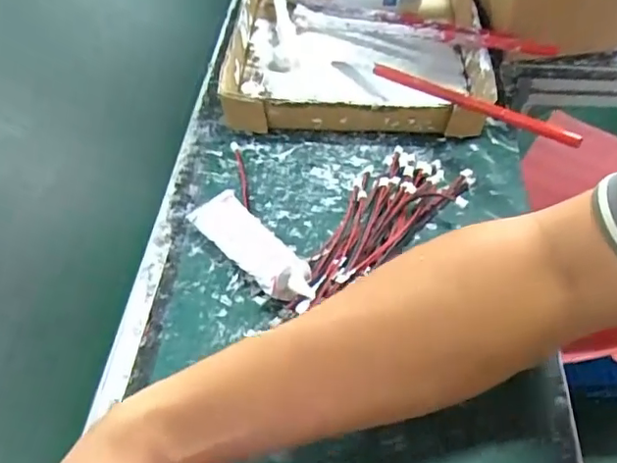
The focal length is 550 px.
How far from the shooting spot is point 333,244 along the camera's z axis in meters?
0.41

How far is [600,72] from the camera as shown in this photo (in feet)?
1.73

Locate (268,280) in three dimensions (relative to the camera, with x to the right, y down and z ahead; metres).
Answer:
(-0.026, 0.032, 0.381)

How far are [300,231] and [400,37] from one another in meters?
0.24

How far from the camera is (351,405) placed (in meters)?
0.28

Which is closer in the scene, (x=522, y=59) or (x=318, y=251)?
(x=318, y=251)

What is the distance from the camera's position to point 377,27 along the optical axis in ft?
1.79

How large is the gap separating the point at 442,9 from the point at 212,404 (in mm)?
503

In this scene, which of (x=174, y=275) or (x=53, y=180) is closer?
(x=174, y=275)

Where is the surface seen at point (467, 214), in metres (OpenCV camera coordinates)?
(0.123, -0.013, 0.417)

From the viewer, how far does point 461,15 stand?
1.949ft

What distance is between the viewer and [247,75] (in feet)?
1.79

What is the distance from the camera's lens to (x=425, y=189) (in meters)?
0.41

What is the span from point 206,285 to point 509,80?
1.231 ft

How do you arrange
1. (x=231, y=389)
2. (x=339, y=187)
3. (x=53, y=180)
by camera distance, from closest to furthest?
(x=231, y=389) < (x=339, y=187) < (x=53, y=180)

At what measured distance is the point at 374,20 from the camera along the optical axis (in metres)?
0.55

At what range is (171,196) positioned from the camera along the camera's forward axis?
452 mm

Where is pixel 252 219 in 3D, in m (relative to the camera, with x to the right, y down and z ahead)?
(-0.040, -0.009, 0.421)

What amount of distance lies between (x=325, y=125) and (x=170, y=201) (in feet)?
0.47

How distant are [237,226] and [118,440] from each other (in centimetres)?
19.1

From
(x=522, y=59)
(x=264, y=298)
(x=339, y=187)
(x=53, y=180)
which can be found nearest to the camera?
(x=264, y=298)

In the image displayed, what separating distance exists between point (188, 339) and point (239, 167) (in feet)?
0.51

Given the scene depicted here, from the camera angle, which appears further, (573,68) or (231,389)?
(573,68)
